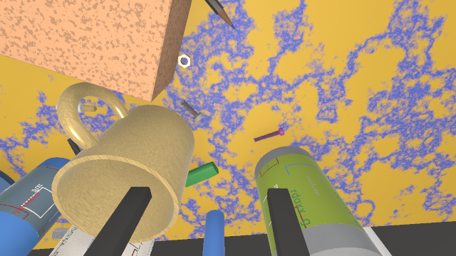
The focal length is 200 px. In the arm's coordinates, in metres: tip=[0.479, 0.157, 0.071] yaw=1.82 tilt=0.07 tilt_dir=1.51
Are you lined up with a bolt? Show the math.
Bolt: pixel (192, 111)
Spot straight below the gripper: (213, 129)
Offset right in the image ≈ -0.018 m
Offset up in the image ≈ 0.024 m
Image right, in the arm's axes = (cos(yaw), sin(yaw)) = (cos(1.82), sin(1.82)) = (-0.247, 0.969)
Image up, in the arm's axes = (-sin(yaw), cos(yaw)) = (-0.969, -0.247)
Move = offset right × image right + offset up × image up = -0.018 × (-0.247, 0.969) + 0.024 × (-0.969, -0.247) = (-0.019, -0.023) m
Target = tip + move = (0.479, 0.157) + (-0.019, -0.023) = (0.460, 0.134) m
Distance to move = √((-0.019)² + (-0.023)²) = 0.030 m
Lined up (within 0.02 m)? 0.030 ≥ 0.02, so no
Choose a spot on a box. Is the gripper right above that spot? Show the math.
Box: pixel (98, 40)
Spot straight below the gripper: (213, 129)
Offset right in the image ≈ -0.054 m
Offset up in the image ≈ 0.087 m
Image right, in the arm's axes = (cos(yaw), sin(yaw)) = (cos(1.82), sin(1.82)) = (-0.247, 0.969)
Image up, in the arm's axes = (-sin(yaw), cos(yaw)) = (-0.969, -0.247)
Move = offset right × image right + offset up × image up = -0.054 × (-0.247, 0.969) + 0.087 × (-0.969, -0.247) = (-0.071, -0.074) m
Target = tip + move = (0.479, 0.157) + (-0.071, -0.074) = (0.408, 0.083) m
Distance to move = √((-0.071)² + (-0.074)²) = 0.103 m
Lined up (within 0.02 m)? 0.103 ≥ 0.02, so no
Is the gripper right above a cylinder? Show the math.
Cylinder: pixel (214, 234)
Spot straight below the gripper: (213, 129)
Offset right in the image ≈ -0.004 m
Offset up in the image ≈ -0.114 m
Image right, in the arm's axes = (cos(yaw), sin(yaw)) = (cos(1.82), sin(1.82)) = (-0.247, 0.969)
Image up, in the arm's axes = (-sin(yaw), cos(yaw)) = (-0.969, -0.247)
Move = offset right × image right + offset up × image up = -0.004 × (-0.247, 0.969) + (-0.114) × (-0.969, -0.247) = (0.111, 0.024) m
Target = tip + move = (0.479, 0.157) + (0.111, 0.024) = (0.590, 0.181) m
Distance to move = √(0.111² + 0.024²) = 0.114 m
Lined up (within 0.02 m)? 0.114 ≥ 0.02, so no
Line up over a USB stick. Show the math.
USB stick: pixel (201, 173)
Spot straight below the gripper: (213, 129)
Offset right in the image ≈ -0.014 m
Offset up in the image ≈ -0.047 m
Image right, in the arm's axes = (cos(yaw), sin(yaw)) = (cos(1.82), sin(1.82)) = (-0.247, 0.969)
Image up, in the arm's axes = (-sin(yaw), cos(yaw)) = (-0.969, -0.247)
Move = offset right × image right + offset up × image up = -0.014 × (-0.247, 0.969) + (-0.047) × (-0.969, -0.247) = (0.049, -0.002) m
Target = tip + move = (0.479, 0.157) + (0.049, -0.002) = (0.528, 0.155) m
Distance to move = √(0.049² + (-0.002)²) = 0.049 m
Lined up to begin with (within 0.02 m)? 0.049 ≥ 0.02, so no
